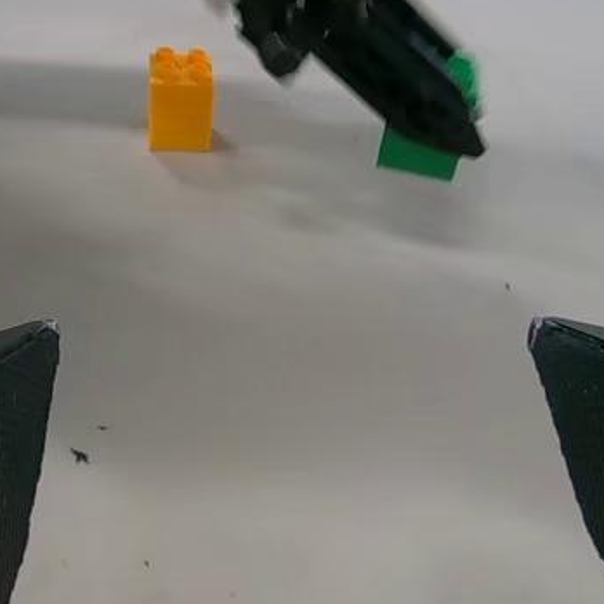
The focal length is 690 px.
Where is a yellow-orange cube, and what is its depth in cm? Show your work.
Position in the image: (179, 101)
Opposite edges: (179, 150), (182, 55)
Span in pixels = √((182 − 179)² + (150 − 55)²) = 95 px
True span ≈ 4.4 cm
Distance = focal length × true span / span in pixels = 690 × 4.4 / 95 = 32.0 cm
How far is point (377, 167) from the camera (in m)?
0.343
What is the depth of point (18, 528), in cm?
8.4
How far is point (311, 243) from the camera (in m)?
0.294
